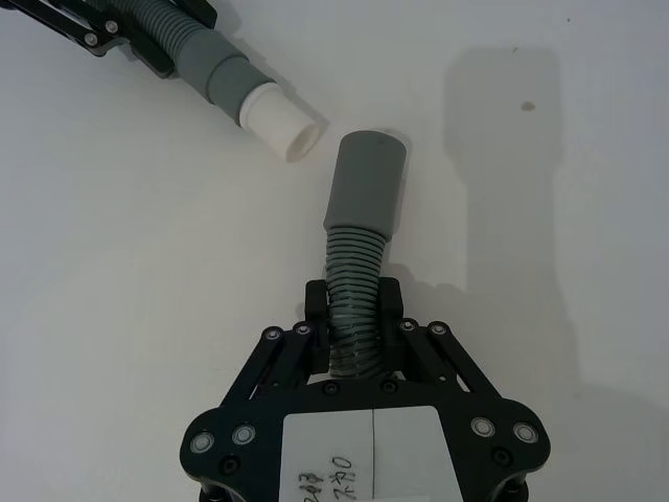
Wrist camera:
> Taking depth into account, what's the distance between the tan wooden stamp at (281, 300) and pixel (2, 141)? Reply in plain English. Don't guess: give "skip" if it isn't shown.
skip
